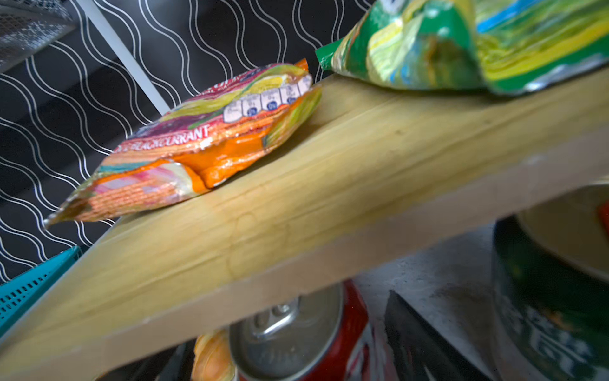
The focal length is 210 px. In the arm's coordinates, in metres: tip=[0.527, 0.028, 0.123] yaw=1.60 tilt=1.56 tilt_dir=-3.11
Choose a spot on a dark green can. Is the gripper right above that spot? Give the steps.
Dark green can: at (543, 297)
Spot straight below the gripper: (291, 306)
Offset right in the picture ~ 0.088 m
Offset up in the picture ~ -0.015 m, ignoring height (the point only appears above the landing spot because of the viewpoint)
Picture right, in the arm's axes = (cos(yaw), sin(yaw)) = (cos(1.60), sin(1.60)) = (-0.029, 1.000)
Picture up, in the arm's axes = (-sin(yaw), cos(yaw)) = (-1.000, -0.029)
Move = offset right * picture right + offset up * picture up = 0.088 * (-0.029, 1.000) + (-0.015) * (-1.000, -0.029) = (0.012, 0.088) m
New position = tip + move = (0.527, 0.028) + (0.012, 0.088) = (0.539, 0.116) m
Length of the move = sqrt(0.012**2 + 0.088**2) = 0.089 m
Lined up (within 0.02 m)? 0.089 >= 0.02, so no
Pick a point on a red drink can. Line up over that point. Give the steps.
Red drink can: at (297, 337)
Spot straight below the gripper: (291, 306)
Offset right in the picture ~ 0.004 m
Offset up in the picture ~ -0.014 m
Picture right, in the arm's axes = (cos(yaw), sin(yaw)) = (cos(1.60), sin(1.60)) = (-0.029, 1.000)
Picture up, in the arm's axes = (-sin(yaw), cos(yaw)) = (-1.000, -0.029)
Move = offset right * picture right + offset up * picture up = 0.004 * (-0.029, 1.000) + (-0.014) * (-1.000, -0.029) = (0.014, 0.004) m
New position = tip + move = (0.527, 0.028) + (0.014, 0.004) = (0.541, 0.032) m
Length of the move = sqrt(0.014**2 + 0.004**2) = 0.015 m
Lined up before moving (within 0.02 m)? 0.015 < 0.02, so yes
